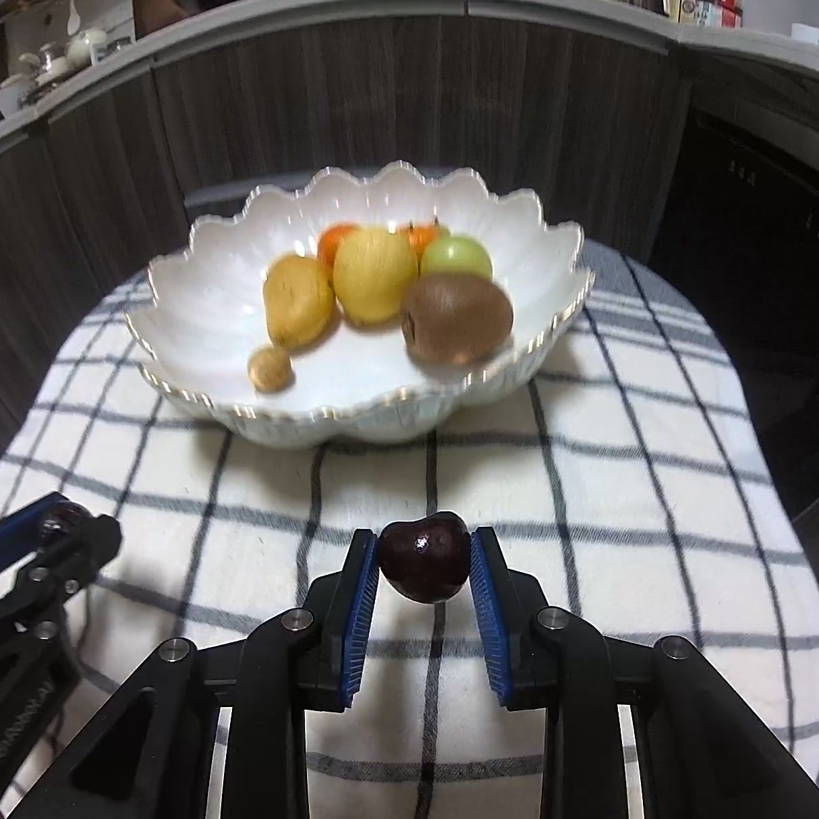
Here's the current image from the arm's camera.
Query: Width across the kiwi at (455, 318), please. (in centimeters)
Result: Around 6.1 cm across.
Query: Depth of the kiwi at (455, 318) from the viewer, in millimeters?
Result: Its depth is about 208 mm.
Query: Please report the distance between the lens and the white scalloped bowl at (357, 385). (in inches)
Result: About 9.2 in from the camera.
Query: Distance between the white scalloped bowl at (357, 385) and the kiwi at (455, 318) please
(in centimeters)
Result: roughly 6.8 cm
